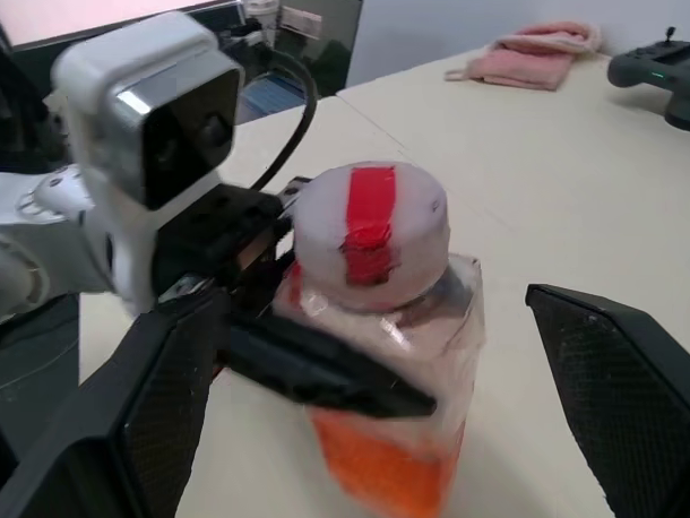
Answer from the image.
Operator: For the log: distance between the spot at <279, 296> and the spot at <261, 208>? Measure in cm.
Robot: 4.2
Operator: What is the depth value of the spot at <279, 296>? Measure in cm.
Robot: 13.2
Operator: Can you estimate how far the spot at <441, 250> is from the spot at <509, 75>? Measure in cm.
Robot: 64.4
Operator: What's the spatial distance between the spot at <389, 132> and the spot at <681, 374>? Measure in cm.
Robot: 55.7
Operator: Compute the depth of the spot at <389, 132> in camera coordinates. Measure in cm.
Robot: 59.0
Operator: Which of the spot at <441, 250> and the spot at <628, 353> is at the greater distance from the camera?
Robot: spot at <441, 250>
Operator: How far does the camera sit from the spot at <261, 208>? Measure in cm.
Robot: 16.0
